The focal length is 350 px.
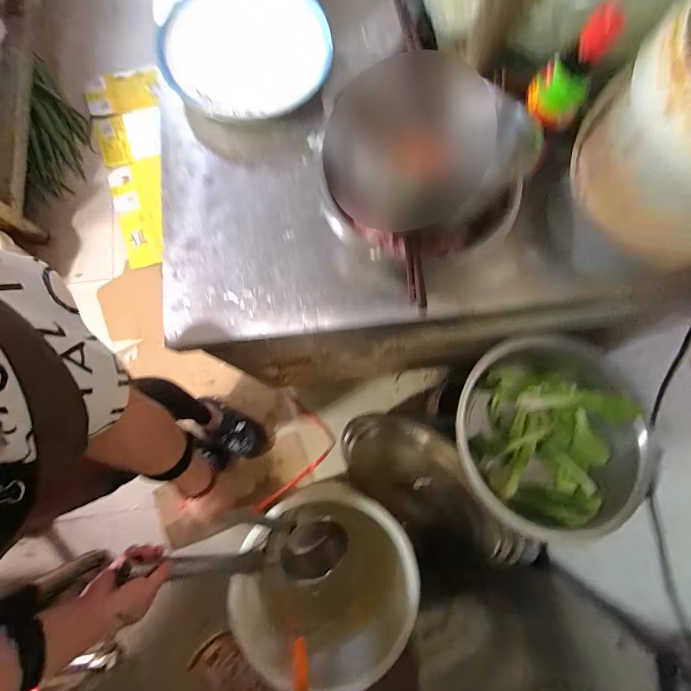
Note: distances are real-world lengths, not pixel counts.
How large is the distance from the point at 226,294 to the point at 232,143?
23.5cm

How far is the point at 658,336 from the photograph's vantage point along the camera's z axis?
2.274ft

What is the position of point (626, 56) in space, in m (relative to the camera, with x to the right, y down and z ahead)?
(0.315, -0.324, 0.398)

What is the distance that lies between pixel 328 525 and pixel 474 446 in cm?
43.0

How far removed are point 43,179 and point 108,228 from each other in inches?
11.23

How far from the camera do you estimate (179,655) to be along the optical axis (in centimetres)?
61.5

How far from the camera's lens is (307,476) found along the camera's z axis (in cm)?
114.0

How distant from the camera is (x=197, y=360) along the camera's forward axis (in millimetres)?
1220

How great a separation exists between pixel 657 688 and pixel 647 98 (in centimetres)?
88.5

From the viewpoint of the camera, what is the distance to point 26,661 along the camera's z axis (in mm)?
365

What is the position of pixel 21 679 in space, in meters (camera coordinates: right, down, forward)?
(-0.325, 0.335, 0.356)

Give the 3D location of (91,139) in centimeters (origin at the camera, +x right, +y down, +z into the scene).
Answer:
(-101.3, -82.1, 141.2)

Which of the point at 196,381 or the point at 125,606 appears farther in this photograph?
the point at 196,381

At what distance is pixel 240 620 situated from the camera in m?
0.802

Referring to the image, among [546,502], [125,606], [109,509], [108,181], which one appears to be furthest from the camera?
[108,181]

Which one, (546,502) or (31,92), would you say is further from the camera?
(31,92)

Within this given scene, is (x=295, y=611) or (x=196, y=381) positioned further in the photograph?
(x=196, y=381)

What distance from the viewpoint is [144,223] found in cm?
132.0

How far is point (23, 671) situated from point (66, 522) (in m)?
0.885

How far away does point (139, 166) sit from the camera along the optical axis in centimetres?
137.1

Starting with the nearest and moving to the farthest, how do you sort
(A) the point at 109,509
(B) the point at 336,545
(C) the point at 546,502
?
(C) the point at 546,502
(B) the point at 336,545
(A) the point at 109,509

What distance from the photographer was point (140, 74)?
149.1cm

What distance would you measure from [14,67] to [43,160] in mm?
350
